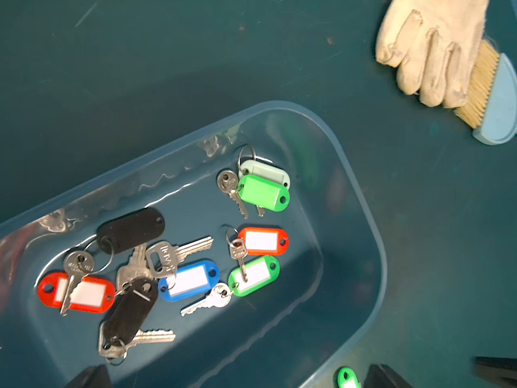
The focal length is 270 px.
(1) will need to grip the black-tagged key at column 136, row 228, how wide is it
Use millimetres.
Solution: 23 mm wide.
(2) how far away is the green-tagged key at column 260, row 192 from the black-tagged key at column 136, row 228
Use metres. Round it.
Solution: Best guess: 0.10 m.
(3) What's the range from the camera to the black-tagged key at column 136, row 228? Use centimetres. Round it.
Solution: About 20 cm from the camera.
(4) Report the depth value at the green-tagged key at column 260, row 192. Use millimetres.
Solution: Somewhere near 229 mm.
